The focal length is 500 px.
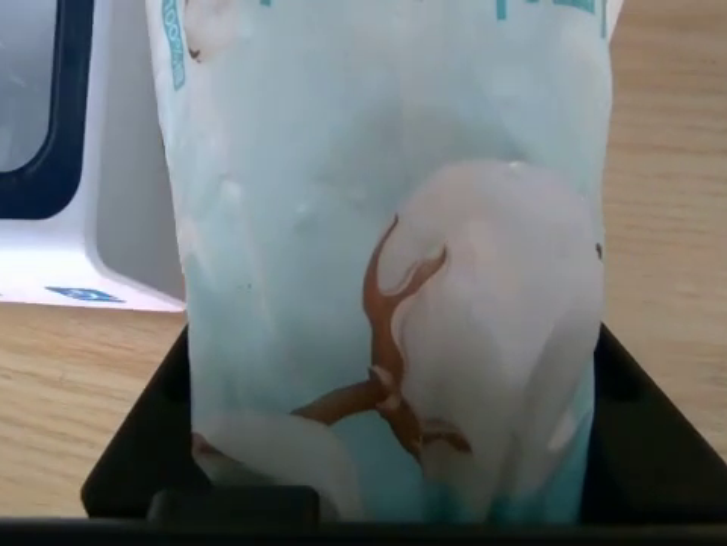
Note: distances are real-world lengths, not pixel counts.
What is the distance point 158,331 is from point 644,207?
17.2 centimetres

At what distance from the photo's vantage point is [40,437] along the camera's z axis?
0.177m

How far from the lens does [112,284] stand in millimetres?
129

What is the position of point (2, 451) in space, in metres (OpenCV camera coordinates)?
(-0.133, 0.066, 0.178)

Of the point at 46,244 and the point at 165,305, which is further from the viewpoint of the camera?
the point at 165,305

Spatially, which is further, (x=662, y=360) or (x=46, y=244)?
(x=662, y=360)

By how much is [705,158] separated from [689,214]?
20 mm

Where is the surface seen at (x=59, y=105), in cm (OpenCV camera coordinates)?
(-7.4, -4.1, 11.8)

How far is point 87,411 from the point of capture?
6.93 inches

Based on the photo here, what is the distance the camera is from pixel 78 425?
176 mm

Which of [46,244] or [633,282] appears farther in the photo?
[633,282]

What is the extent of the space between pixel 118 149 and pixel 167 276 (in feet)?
0.127

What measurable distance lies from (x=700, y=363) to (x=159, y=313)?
0.586 feet

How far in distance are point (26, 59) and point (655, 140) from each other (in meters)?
0.189

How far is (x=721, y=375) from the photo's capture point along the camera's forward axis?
15.6 cm

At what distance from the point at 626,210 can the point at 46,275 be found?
176 mm

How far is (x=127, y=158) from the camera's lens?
0.412 feet

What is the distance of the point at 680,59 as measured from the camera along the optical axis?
0.560 ft

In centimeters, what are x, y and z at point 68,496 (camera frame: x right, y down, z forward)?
(-10.5, 8.0, 17.3)

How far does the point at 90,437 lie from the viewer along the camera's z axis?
17.5 centimetres

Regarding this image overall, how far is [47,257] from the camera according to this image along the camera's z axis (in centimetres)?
11.9
